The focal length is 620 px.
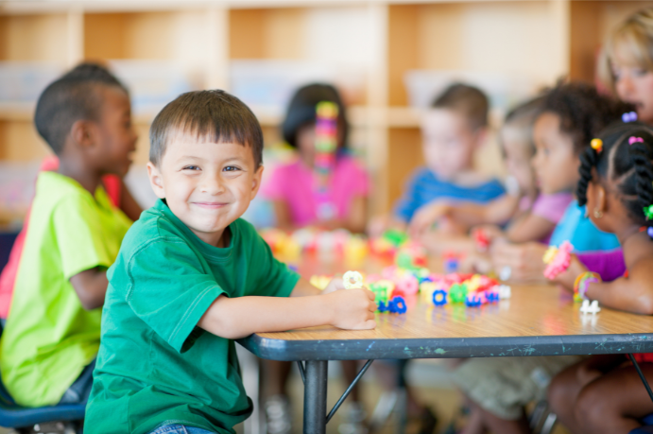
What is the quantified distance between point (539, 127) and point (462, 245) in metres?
0.48

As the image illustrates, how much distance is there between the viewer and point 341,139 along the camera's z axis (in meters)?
3.09

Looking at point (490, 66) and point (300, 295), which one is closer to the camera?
point (300, 295)

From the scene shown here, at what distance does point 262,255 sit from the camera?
1.26 m

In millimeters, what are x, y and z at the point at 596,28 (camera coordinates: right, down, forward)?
(1450, -1009, 3307)

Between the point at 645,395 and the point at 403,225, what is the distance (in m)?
1.48

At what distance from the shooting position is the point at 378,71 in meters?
3.37

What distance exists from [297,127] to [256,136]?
1865mm

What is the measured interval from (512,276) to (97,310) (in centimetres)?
101

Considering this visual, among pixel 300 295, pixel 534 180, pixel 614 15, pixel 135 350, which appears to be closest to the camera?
pixel 135 350

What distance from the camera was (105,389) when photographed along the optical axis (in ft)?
3.52

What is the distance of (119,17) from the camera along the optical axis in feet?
12.7

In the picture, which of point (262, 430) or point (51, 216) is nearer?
point (51, 216)

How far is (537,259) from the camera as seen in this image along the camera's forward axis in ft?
5.13

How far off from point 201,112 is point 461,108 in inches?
78.0

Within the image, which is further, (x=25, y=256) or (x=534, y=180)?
(x=534, y=180)

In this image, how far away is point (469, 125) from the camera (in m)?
2.88

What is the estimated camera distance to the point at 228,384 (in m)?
1.10

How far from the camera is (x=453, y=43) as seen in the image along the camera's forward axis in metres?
3.64

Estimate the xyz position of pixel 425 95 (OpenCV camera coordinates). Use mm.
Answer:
(537, -655, 3338)

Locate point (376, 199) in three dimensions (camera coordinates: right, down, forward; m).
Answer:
(0.28, -0.10, 3.47)

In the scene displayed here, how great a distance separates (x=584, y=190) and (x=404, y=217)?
1606mm

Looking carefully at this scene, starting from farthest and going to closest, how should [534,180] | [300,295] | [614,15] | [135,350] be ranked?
[614,15] > [534,180] > [300,295] > [135,350]
